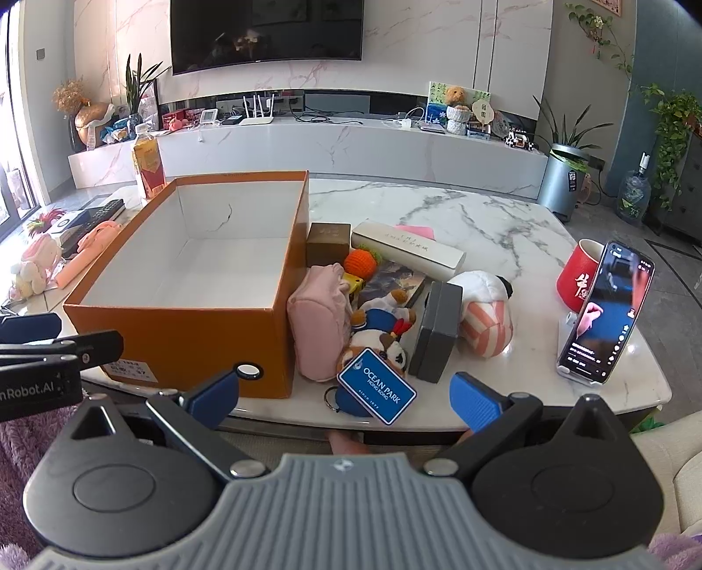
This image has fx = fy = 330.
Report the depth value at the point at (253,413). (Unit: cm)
28.5 cm
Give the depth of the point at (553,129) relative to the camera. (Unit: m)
1.667 m
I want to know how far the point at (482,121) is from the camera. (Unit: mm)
1704 mm
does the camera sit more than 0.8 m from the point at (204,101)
Yes
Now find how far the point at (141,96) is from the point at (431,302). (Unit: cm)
247.7 cm
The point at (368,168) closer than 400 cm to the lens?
Yes
